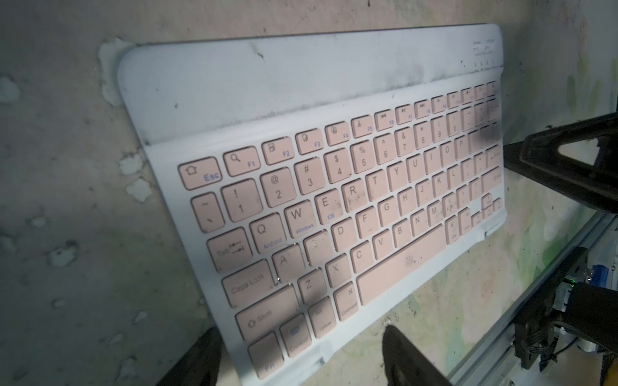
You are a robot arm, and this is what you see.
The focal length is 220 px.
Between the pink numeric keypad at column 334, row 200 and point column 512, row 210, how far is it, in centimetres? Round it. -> ~21 centimetres
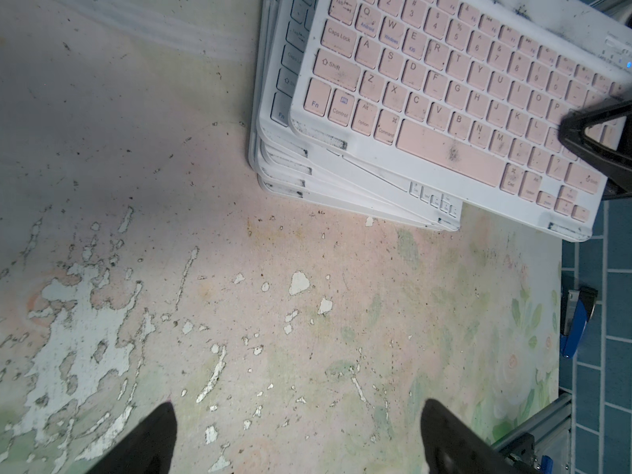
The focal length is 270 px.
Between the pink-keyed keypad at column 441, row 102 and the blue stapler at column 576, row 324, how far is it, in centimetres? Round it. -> ~64 centimetres
